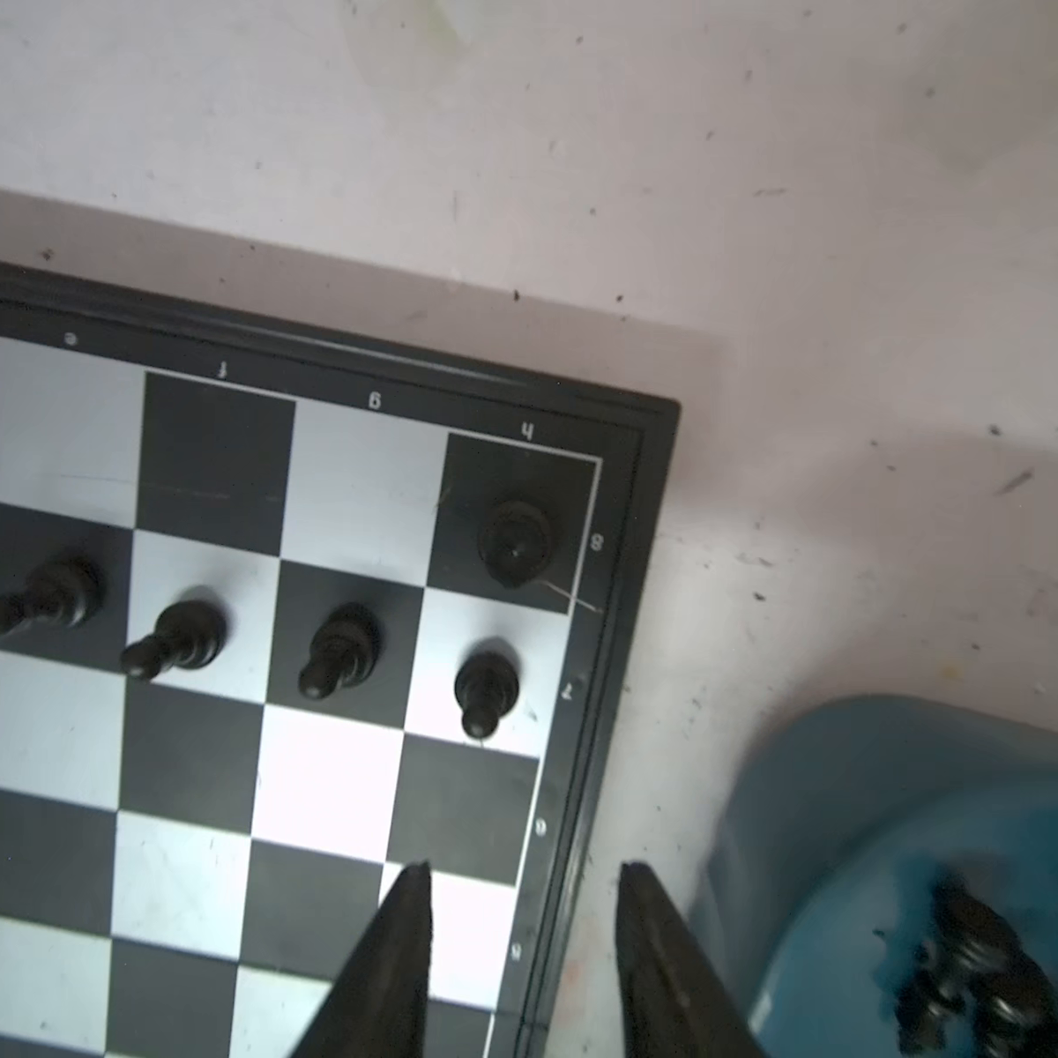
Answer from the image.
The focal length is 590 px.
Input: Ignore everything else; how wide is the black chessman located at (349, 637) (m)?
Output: 0.015 m
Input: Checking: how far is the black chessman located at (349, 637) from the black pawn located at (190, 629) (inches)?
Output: 1.5 in
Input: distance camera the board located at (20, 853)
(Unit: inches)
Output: 6.3 in
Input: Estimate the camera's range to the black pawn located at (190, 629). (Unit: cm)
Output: 14.0 cm
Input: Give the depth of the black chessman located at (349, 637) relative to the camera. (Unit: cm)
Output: 14.0 cm
